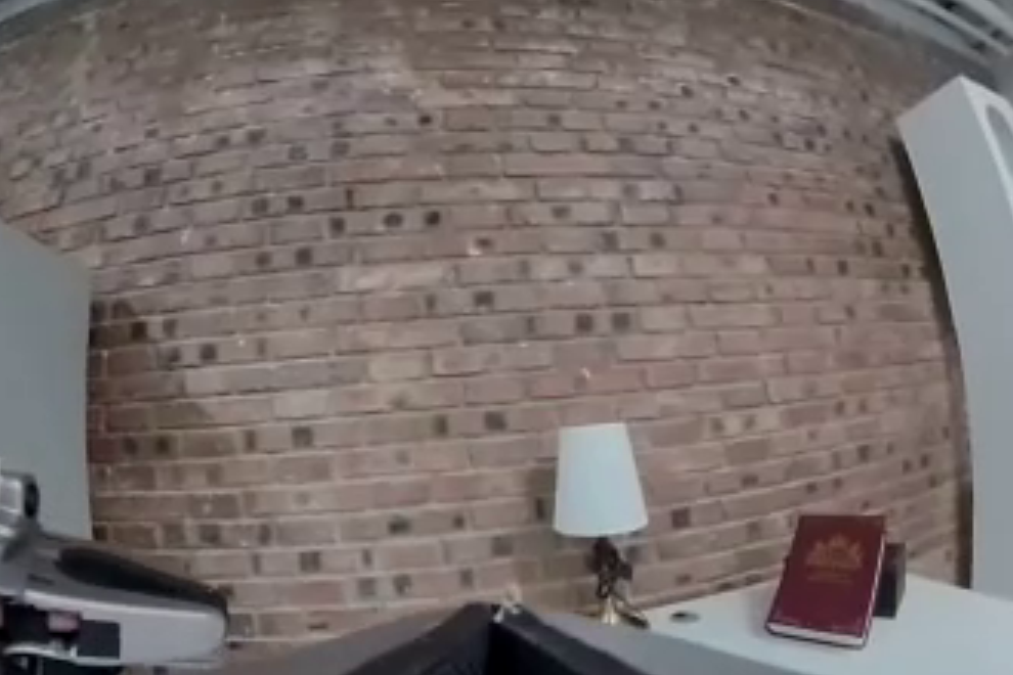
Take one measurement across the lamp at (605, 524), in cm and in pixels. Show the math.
Physical size ≈ 14.3 cm
Edges: (557, 524), (646, 524)
Size in the image = 646 - 557 = 89 px
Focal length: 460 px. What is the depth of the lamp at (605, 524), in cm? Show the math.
Depth = focal length * physical size / size in the image = 460 * 14.3 / 89 = 73.9 cm
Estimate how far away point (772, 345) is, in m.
0.960
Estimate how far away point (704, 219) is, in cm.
97.7
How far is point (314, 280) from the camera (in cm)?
86.5
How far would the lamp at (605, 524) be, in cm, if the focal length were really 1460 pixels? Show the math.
Depth = focal length * physical size / size in the image = 1460 * 14.3 / 89 = 234.6 cm
